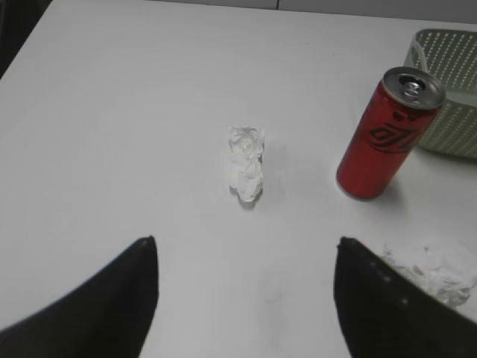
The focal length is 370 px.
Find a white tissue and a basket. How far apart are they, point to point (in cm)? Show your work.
White tissue: pixel (246, 139), depth: about 42.8 cm
Basket: pixel (444, 54), depth: about 49.4 cm
Offset across the image: about 29.1 cm
Depth offset = 49.4 - 42.8 = 6.6 cm
Distance = sqrt(offset across the image^2 + depth offset^2) = sqrt(29.1^2 + 6.6^2) = 29.8 cm
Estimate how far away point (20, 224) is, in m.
0.36
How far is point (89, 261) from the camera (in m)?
0.34
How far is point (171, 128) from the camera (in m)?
0.46
